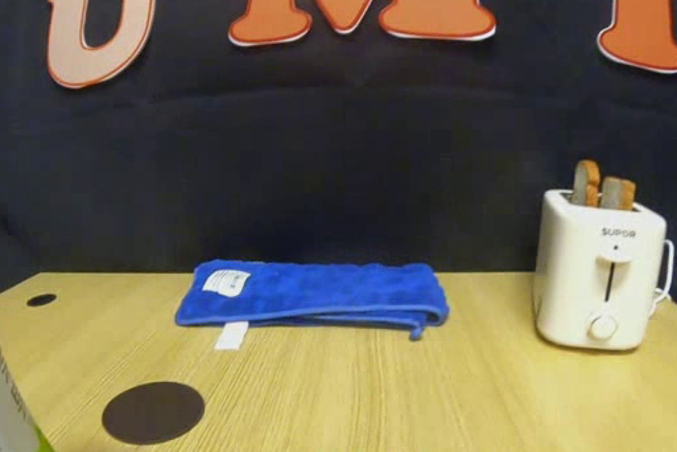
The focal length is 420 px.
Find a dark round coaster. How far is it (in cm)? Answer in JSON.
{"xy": [152, 414], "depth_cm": 29.6}
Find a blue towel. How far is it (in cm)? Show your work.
Location: (276, 295)
Edge pixels: (185, 296), (445, 302)
Size in pixels = √((445 − 185)² + (302 − 296)²) = 260 px
Physical size ≈ 32.4 cm
Depth = focal length × physical size / size in pixels = 420 × 32.4 / 260 = 52.3 cm
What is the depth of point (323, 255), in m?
0.64
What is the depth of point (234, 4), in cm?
45.7
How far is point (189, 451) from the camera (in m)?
0.26
